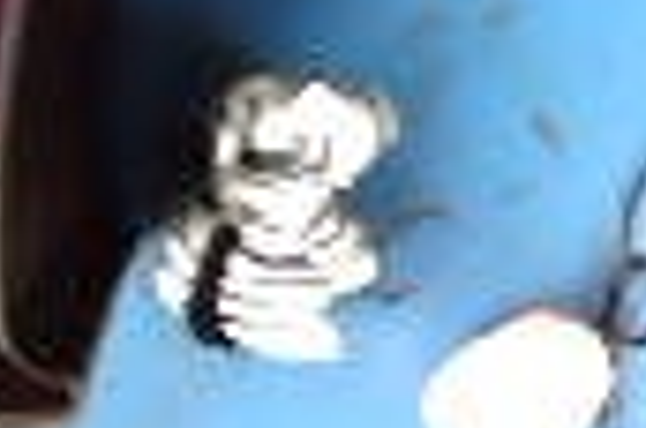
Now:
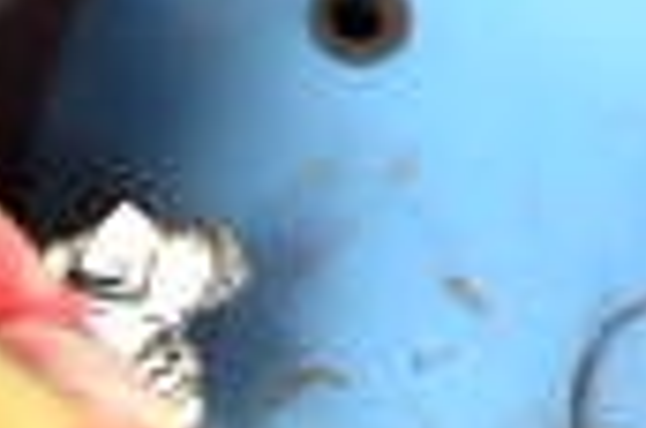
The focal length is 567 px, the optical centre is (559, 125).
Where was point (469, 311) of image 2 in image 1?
[547, 148]
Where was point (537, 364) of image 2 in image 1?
[597, 194]
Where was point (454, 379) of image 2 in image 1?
[532, 209]
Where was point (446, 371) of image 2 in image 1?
[527, 203]
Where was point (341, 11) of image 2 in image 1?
out of view
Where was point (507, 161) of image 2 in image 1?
[588, 13]
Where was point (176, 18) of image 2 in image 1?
out of view
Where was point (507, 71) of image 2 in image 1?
out of view
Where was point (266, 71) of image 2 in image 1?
out of view
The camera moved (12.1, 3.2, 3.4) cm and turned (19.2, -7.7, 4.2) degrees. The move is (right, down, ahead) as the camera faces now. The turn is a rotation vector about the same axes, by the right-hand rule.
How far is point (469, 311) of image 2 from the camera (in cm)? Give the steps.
Same point in image 1: (547, 148)
Lens distortion: too large to triangulate
Depth ≈ 37.4 cm
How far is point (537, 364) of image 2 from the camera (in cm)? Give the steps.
Same point in image 1: (597, 194)
Lens distortion: too large to triangulate
Depth ≈ 38.5 cm
